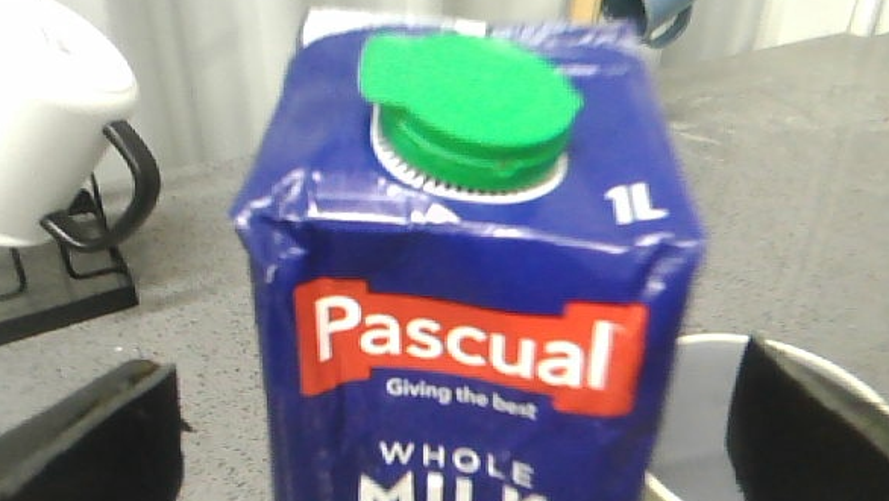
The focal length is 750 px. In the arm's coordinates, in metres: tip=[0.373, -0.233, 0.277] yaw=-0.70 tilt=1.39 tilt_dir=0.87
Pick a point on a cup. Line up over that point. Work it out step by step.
Cup: pixel (53, 87)
Going straight down, the gripper lands at: (454, 451)
Error right in the picture ≈ -0.164 m
Error up in the picture ≈ 0.221 m
Picture right, in the arm's axes = (cos(yaw), sin(yaw)) = (cos(-0.70), sin(-0.70)) = (0.765, -0.644)
Picture up, in the arm's axes = (-sin(yaw), cos(yaw)) = (0.644, 0.765)
Move = error right · picture right + error up · picture up = -0.164 · (0.765, -0.644) + 0.221 · (0.644, 0.765) = (0.017, 0.275) m
Goal = tip + move = (0.373, -0.233) + (0.017, 0.275) = (0.390, 0.042) m
Distance to move = √(0.017² + 0.275²) = 0.276 m
Lined up to begin with (within 0.02 m)? 0.276 ≥ 0.02, so no
